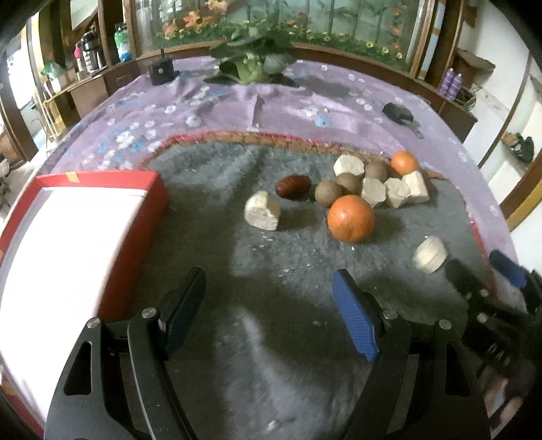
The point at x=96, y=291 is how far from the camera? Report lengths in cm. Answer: 8.0 cm
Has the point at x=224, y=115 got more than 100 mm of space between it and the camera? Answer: Yes
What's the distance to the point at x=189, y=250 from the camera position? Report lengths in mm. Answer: 137 mm
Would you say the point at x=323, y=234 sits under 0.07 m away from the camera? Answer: No
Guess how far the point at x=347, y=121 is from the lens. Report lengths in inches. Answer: 9.6 in
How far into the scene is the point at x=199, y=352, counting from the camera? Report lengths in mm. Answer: 100 mm
